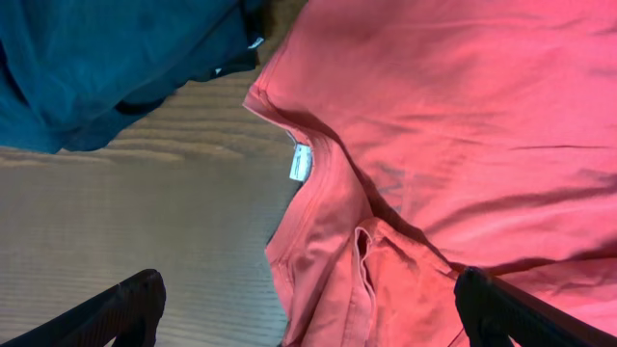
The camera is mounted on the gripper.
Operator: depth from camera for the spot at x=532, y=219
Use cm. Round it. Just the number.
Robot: 26
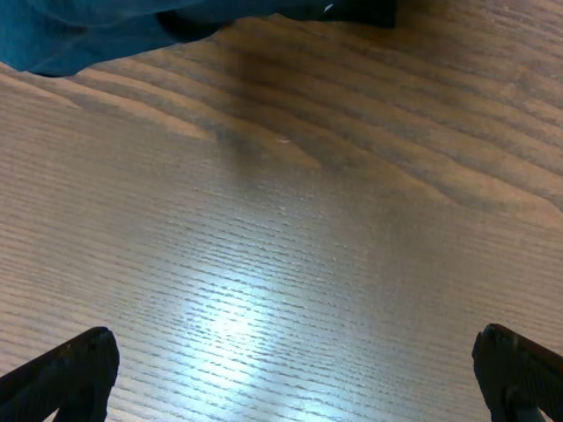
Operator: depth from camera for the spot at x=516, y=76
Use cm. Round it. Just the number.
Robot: 20
